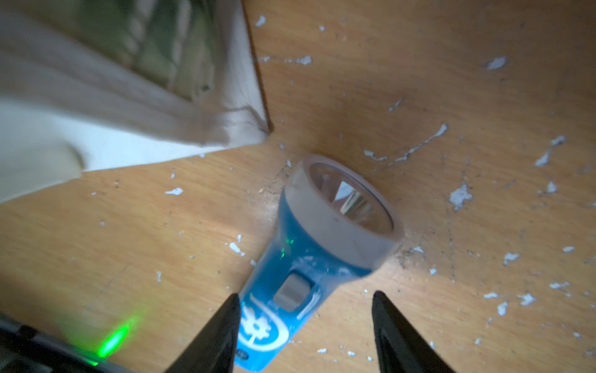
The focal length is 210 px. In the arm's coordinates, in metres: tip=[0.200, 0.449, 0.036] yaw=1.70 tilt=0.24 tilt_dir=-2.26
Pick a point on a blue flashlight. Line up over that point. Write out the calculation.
Blue flashlight: at (322, 249)
Going straight down, the gripper lands at: (309, 306)
Gap right in the picture ~ 0.006 m
Gap up in the picture ~ 0.040 m
Picture right, in the arm's axes = (cos(yaw), sin(yaw)) = (cos(1.70), sin(1.70)) = (-0.129, 0.992)
Picture up, in the arm's axes = (-sin(yaw), cos(yaw)) = (-0.992, -0.129)
Move = gap right * picture right + gap up * picture up = 0.006 * (-0.129, 0.992) + 0.040 * (-0.992, -0.129) = (-0.040, 0.001) m
Target = tip + move = (0.200, 0.449) + (-0.040, 0.001) = (0.160, 0.450) m
Distance to move = sqrt((-0.040)**2 + 0.001**2) = 0.040 m
Lined up already (within 0.02 m)? 0.040 >= 0.02, so no
